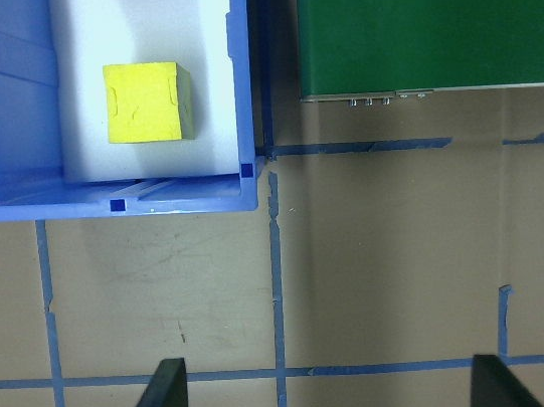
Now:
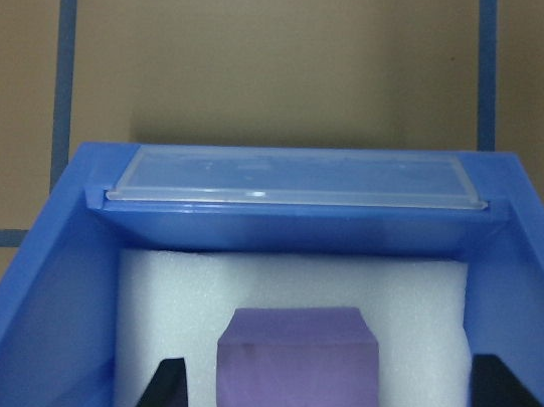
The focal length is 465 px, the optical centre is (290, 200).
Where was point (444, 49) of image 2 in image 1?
out of view
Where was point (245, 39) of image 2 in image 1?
out of view
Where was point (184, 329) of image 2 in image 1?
[134, 35]
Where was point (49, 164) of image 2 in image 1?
out of view
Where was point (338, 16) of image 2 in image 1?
out of view
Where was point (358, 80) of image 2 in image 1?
out of view
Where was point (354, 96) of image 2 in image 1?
out of view
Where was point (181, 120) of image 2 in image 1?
out of view
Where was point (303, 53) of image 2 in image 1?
out of view
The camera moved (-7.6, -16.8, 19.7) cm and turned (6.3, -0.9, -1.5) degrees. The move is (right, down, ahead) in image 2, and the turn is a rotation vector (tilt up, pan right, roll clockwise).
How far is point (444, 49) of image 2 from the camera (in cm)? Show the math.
In image 1: out of view, so can't triangulate
Depth ≈ 25.6 cm
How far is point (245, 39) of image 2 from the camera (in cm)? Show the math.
In image 1: out of view, so can't triangulate
Depth ≈ 25.8 cm
